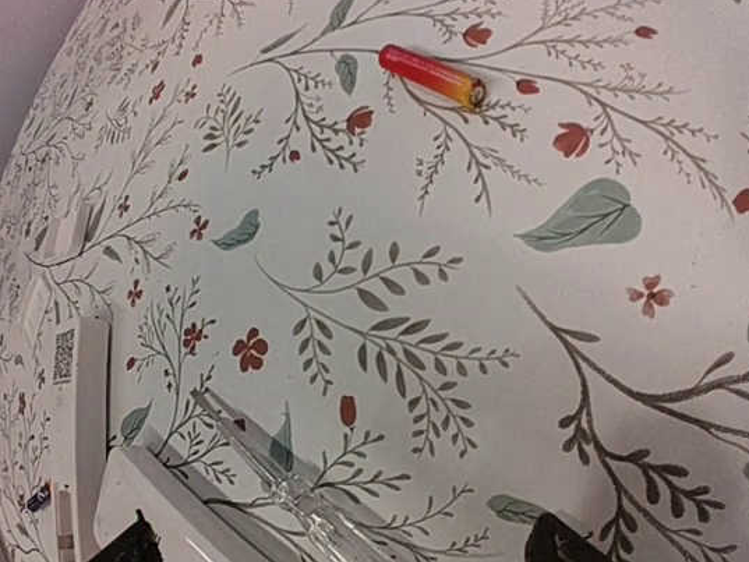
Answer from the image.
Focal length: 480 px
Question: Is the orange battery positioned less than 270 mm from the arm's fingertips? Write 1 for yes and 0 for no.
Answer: 1

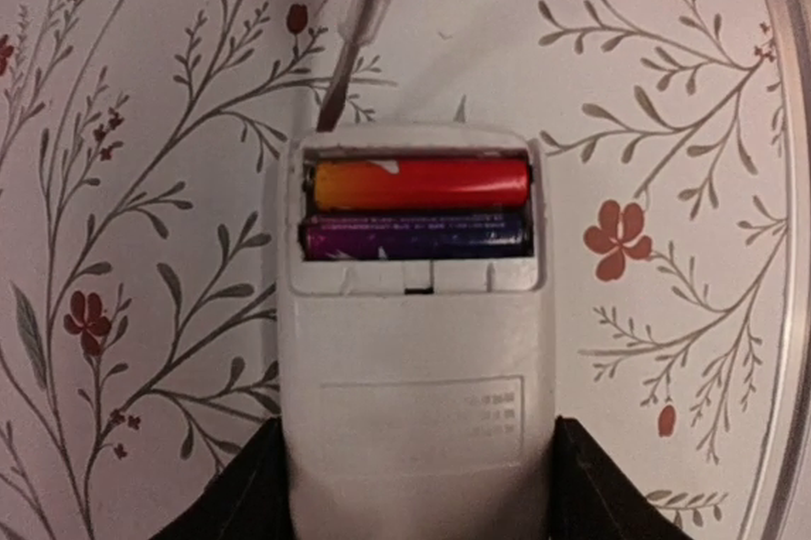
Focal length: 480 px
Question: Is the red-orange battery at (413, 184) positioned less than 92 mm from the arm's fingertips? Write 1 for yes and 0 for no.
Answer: 1

